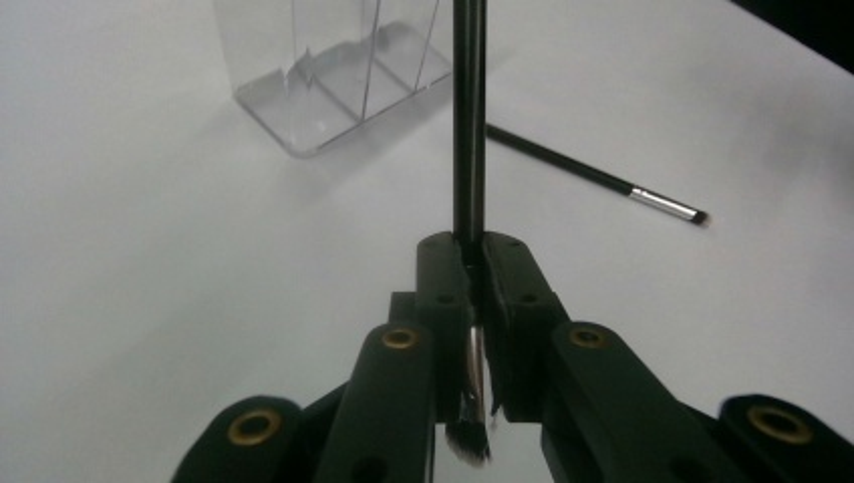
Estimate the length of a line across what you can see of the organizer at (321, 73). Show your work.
Real size: about 12.1 cm
Opposite edges: (230, 78), (444, 78)
Size in pixels = 444 - 230 = 214 px
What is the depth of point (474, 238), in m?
0.086
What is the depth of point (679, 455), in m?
0.048
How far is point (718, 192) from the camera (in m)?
0.279
